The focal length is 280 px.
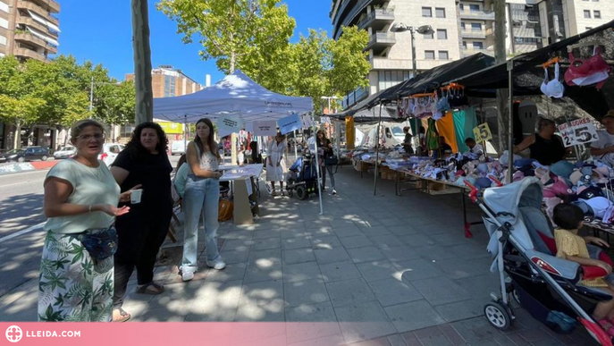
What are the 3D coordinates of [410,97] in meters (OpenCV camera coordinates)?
(2.51, -1.82, 6.68)

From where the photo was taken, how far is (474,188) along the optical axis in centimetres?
272

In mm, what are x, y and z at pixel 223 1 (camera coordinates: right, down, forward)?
(-3787, -7819, 12562)

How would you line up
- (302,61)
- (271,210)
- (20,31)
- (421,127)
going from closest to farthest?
(271,210), (421,127), (302,61), (20,31)

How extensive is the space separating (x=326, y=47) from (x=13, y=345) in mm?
26102

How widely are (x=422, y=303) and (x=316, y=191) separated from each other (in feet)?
16.6

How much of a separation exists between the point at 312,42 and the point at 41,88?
26387 mm

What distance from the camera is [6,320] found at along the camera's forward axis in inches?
101

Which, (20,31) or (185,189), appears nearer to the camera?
(185,189)

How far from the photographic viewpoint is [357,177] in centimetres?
1151

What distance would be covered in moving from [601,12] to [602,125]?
6144 cm

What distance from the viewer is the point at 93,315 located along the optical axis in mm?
1897

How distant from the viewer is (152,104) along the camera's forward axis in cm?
394

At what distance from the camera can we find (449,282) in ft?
9.69

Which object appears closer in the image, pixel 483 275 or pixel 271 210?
pixel 483 275

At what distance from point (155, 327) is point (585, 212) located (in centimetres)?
392

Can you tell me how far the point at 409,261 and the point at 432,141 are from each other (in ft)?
17.1

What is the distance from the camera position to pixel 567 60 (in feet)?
11.1

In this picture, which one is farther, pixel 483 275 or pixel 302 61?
pixel 302 61

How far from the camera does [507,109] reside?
213 inches

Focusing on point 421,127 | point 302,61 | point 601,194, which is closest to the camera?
point 601,194

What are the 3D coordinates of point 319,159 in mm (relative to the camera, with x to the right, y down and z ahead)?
(348, -373, 7672)

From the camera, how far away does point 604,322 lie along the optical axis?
5.86ft
